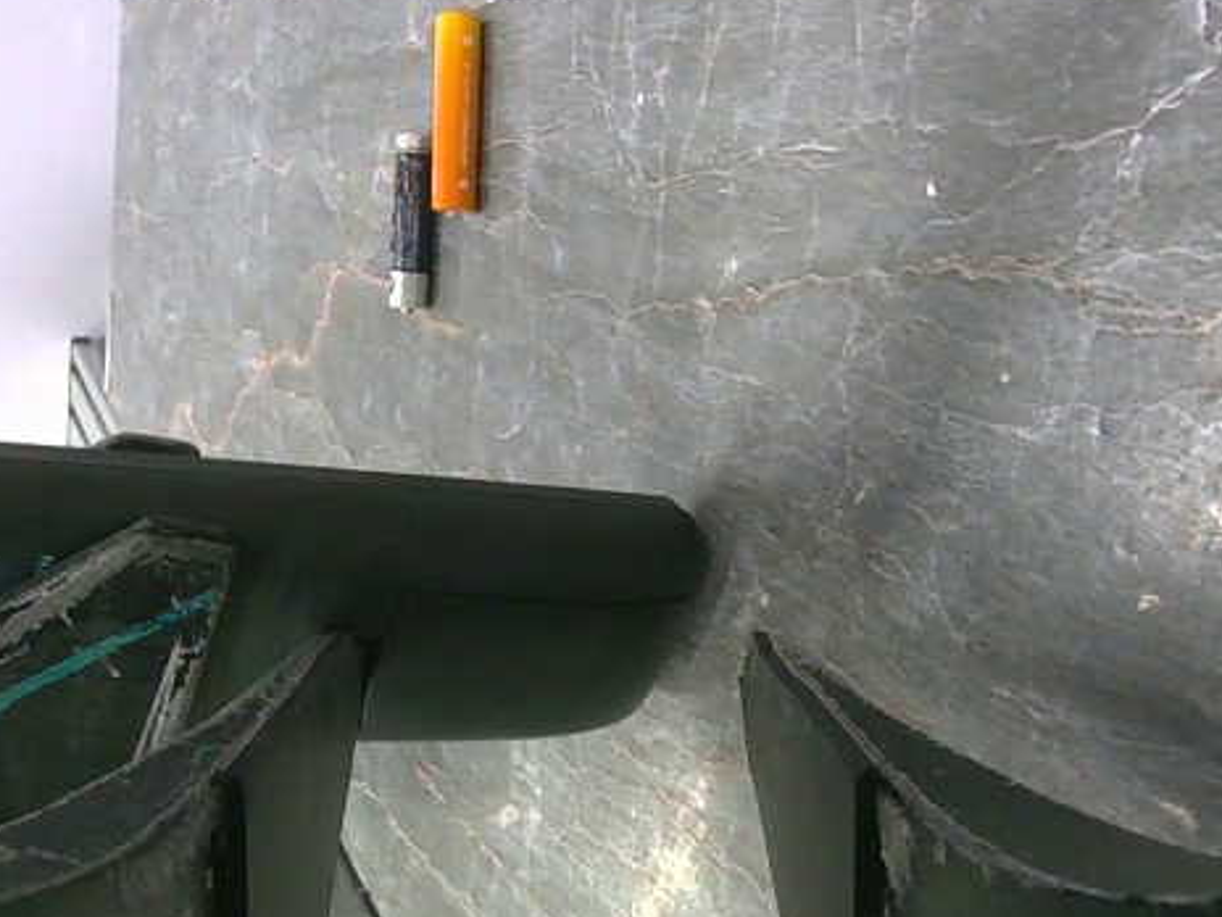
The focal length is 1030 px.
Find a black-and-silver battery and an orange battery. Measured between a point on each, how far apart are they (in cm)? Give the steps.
Black-and-silver battery: at (414, 220), depth: about 25.3 cm
Orange battery: at (454, 185), depth: about 23.4 cm
Difference across the image: about 1.2 cm
Depth difference = 25.3 - 23.4 = 1.9 cm
Distance = sqrt(difference across the image^2 + depth difference^2) = sqrt(1.2^2 + 1.9^2) = 2.2 cm
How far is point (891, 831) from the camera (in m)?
0.083
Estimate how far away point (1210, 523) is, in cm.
11.8
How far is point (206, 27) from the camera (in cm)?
38.3
